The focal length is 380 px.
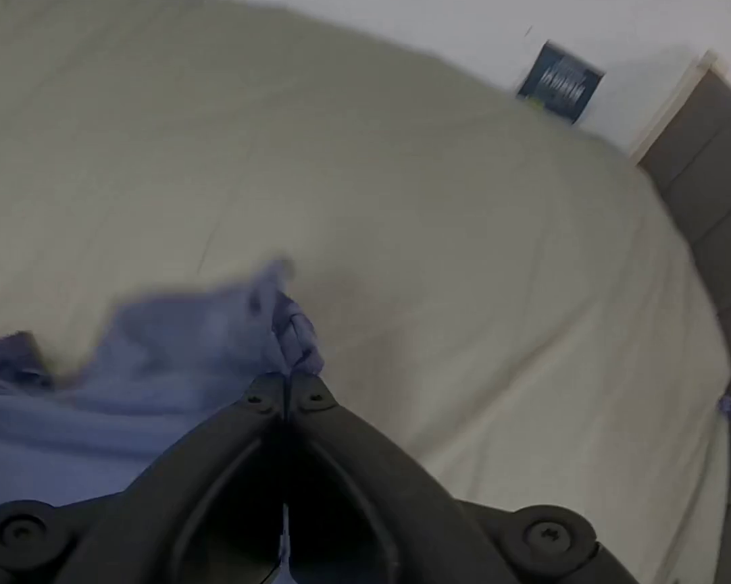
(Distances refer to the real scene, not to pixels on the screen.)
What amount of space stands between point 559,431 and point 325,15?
0.88 metres

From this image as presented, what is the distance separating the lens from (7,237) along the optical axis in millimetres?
253

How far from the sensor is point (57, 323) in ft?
0.82

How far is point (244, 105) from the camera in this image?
1.435 ft

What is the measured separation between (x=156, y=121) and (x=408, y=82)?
431mm

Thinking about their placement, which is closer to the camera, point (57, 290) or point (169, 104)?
point (57, 290)

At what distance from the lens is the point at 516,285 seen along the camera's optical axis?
427mm

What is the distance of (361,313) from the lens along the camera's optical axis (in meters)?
0.35

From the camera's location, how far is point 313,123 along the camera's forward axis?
45.9 centimetres

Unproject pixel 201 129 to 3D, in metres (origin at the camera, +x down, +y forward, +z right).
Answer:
(-0.190, 0.394, -0.192)

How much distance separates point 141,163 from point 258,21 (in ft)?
1.46

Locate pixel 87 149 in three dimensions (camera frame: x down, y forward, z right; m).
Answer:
(-0.150, 0.328, -0.309)

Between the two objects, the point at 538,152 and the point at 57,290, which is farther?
the point at 538,152

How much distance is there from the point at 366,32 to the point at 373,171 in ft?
1.58

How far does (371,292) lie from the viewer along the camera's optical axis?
1.203 ft

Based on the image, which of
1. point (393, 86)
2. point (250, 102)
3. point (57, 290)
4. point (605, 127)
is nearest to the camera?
point (57, 290)

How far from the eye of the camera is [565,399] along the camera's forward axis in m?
0.38

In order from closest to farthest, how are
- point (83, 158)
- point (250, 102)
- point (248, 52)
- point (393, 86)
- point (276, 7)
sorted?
1. point (83, 158)
2. point (250, 102)
3. point (248, 52)
4. point (393, 86)
5. point (276, 7)

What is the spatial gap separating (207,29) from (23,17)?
1.357 ft

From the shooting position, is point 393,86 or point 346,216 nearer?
point 346,216

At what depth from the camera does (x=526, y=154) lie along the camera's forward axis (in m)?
0.59

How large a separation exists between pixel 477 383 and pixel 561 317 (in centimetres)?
14.8

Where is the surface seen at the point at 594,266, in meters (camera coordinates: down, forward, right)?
(-0.021, 0.488, 0.325)
